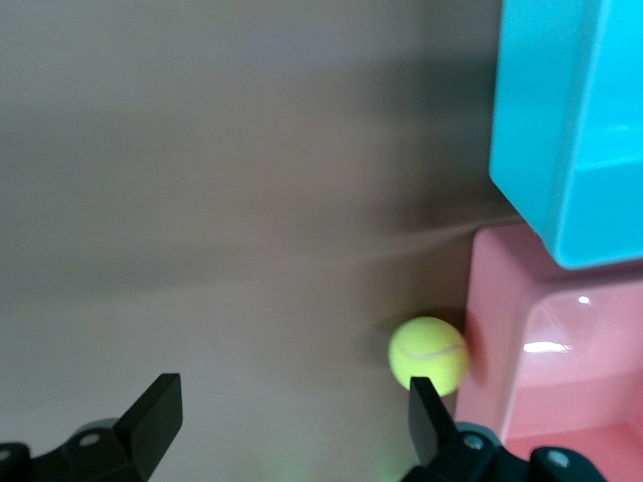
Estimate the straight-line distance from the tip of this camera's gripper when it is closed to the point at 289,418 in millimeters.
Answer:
289

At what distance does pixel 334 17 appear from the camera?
0.233 metres

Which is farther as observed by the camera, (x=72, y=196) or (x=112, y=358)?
(x=112, y=358)

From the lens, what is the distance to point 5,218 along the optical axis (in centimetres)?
28.0

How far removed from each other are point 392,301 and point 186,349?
194 mm

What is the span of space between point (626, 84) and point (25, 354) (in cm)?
52.7

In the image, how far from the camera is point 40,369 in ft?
1.167

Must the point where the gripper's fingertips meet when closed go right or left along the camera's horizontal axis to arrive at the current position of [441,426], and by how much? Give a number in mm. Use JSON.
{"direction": "right", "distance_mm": 46}

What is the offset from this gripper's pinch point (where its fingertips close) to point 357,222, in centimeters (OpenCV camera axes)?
(3.7, -7.6, 14.1)

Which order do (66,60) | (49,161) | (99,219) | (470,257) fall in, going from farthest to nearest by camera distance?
(470,257) > (99,219) > (49,161) > (66,60)

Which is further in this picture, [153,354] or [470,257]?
[153,354]

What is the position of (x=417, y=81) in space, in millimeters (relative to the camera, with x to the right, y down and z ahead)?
(62, -106, 255)

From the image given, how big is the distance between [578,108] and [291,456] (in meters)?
0.449

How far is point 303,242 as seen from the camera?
31.0 cm

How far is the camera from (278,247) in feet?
1.020

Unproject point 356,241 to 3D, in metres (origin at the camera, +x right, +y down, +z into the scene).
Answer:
(0.026, -0.001, 0.313)

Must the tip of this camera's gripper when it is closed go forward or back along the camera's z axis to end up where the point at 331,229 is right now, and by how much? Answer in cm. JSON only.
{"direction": "forward", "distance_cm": 14.2}

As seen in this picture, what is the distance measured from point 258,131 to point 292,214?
0.067 meters

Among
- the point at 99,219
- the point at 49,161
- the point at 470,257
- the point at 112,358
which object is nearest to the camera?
the point at 49,161

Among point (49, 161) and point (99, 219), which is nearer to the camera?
point (49, 161)

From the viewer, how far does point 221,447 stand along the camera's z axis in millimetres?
437

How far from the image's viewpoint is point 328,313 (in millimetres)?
349

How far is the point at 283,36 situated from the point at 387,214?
14.4 cm

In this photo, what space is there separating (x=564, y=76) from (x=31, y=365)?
1.509 feet

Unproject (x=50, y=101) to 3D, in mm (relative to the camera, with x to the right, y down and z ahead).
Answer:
(-173, -89, 244)

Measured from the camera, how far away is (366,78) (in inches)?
9.91

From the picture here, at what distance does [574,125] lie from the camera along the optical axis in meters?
0.182
